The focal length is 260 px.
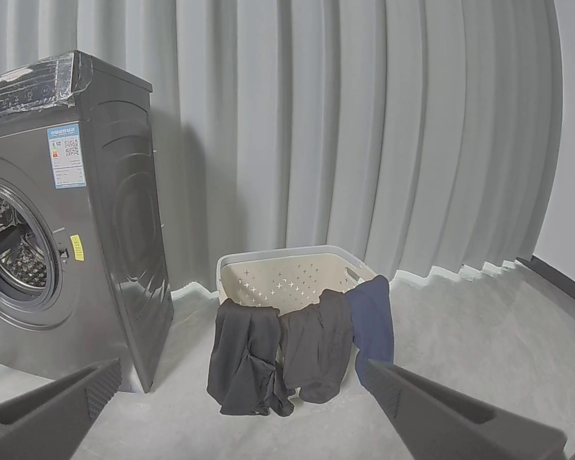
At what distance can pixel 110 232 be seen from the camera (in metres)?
0.436

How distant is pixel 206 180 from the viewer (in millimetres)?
897

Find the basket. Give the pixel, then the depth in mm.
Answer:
(291, 273), 787 mm

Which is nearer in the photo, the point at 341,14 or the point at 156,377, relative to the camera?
the point at 156,377

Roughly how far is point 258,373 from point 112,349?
0.359 m

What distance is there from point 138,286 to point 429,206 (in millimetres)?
1243

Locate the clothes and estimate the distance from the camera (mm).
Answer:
(285, 348), 513 mm

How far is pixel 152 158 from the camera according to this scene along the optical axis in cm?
69.7

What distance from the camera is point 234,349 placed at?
1.576 feet

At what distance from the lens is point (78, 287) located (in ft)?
1.406

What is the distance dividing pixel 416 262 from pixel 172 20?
1.516 metres

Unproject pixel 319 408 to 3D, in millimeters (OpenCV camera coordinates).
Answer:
(105, 489, 638)

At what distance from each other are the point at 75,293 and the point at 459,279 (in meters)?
1.693

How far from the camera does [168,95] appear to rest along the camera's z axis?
0.800m

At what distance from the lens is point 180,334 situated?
0.848m

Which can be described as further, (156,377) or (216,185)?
(216,185)

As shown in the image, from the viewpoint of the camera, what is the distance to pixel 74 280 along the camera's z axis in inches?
16.63

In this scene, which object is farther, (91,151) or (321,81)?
(321,81)

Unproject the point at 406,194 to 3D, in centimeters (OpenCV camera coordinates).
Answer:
(51.4, -15.2, 108.7)
